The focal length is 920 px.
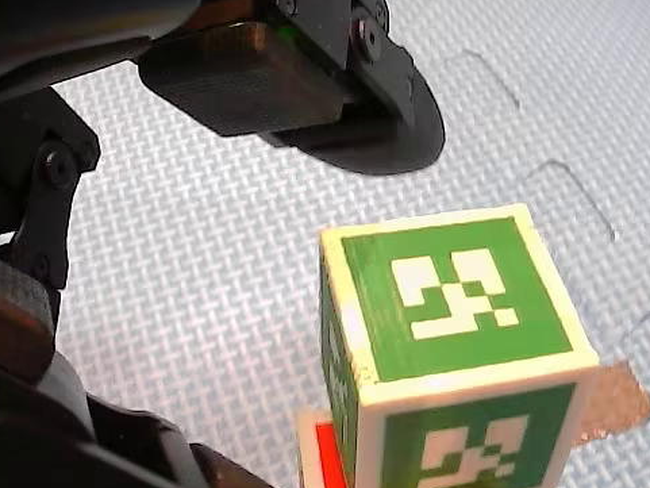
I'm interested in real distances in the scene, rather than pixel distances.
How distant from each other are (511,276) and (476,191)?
114mm

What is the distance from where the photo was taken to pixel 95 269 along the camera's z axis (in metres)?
0.224

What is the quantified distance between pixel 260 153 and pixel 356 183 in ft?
0.095

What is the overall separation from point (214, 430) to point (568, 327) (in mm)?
93

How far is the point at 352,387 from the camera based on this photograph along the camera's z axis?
122mm

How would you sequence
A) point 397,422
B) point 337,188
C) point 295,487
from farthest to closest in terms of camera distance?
1. point 337,188
2. point 295,487
3. point 397,422

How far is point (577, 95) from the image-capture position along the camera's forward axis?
27.2cm

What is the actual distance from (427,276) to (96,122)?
163 millimetres

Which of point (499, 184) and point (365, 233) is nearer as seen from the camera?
point (365, 233)

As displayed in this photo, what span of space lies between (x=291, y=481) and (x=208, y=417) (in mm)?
24

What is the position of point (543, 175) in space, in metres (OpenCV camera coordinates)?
(0.060, -0.020, 0.248)

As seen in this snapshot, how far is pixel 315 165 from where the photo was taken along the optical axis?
0.250 meters

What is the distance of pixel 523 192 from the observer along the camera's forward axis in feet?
0.793

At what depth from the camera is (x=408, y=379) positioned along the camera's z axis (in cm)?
11.8

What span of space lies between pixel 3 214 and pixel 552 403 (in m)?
0.081

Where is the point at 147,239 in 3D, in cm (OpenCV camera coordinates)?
(-4.5, -0.1, 23.1)

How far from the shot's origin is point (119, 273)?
223 millimetres

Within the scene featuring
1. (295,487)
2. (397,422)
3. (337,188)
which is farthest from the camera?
(337,188)

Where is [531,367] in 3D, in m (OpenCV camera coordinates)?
(0.027, 0.016, 0.119)

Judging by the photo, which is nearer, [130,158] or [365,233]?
[365,233]

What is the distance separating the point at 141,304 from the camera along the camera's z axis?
0.216 m

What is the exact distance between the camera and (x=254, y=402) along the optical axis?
0.197 m

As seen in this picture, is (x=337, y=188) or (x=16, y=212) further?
(x=337, y=188)
